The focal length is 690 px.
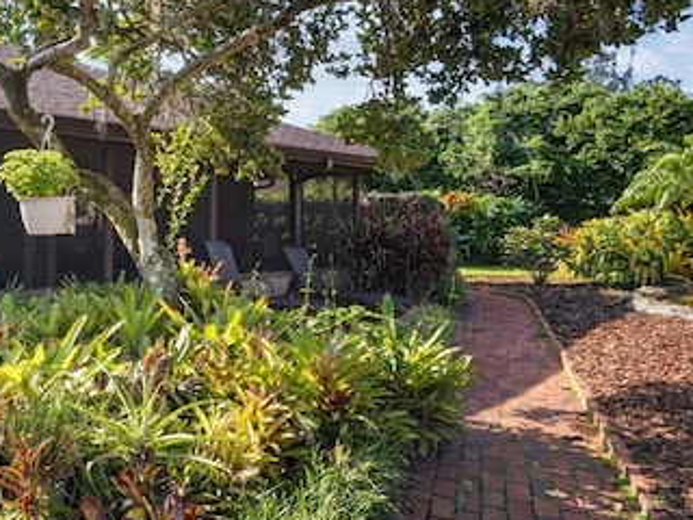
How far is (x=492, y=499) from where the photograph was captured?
4.13 m

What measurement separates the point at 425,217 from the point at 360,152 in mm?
2501

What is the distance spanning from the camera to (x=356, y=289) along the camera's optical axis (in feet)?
36.7

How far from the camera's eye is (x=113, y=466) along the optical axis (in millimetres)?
3062

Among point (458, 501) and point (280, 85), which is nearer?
point (458, 501)

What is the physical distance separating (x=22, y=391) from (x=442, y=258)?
8169 mm

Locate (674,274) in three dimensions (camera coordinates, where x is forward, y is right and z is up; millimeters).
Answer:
(12312, 5123, -196)

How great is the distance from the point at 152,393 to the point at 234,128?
3345 mm

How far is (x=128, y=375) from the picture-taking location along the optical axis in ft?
11.7

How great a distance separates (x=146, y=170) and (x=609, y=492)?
3813 millimetres

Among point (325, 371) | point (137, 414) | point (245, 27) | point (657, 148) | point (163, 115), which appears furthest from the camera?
point (657, 148)

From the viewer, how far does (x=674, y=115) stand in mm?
18310

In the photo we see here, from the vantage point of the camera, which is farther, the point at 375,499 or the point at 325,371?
the point at 325,371

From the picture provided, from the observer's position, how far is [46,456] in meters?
2.83

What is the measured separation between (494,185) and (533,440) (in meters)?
14.5

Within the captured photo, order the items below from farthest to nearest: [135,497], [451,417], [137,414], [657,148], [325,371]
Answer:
[657,148] > [451,417] > [325,371] > [137,414] > [135,497]

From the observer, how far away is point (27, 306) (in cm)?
531

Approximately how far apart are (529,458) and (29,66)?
4.44m

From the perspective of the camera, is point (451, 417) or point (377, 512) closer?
point (377, 512)

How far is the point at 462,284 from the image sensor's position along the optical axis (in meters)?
11.4

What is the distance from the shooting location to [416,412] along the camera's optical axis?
4687mm

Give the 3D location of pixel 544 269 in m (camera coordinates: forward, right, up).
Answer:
(13.17, 3.40, -0.15)

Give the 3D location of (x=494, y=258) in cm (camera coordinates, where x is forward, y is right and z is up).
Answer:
(1842, 359, 5)
